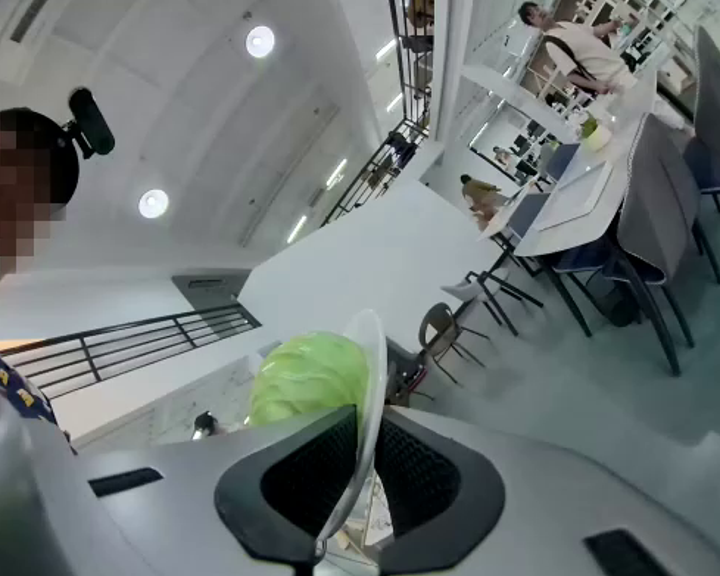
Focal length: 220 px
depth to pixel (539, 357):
129 centimeters.
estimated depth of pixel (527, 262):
215 centimeters.
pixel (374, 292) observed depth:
351 centimeters.
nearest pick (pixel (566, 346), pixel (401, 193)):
Pixel (566, 346).
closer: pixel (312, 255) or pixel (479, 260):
Pixel (479, 260).
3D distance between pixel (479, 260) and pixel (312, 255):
277 centimeters.
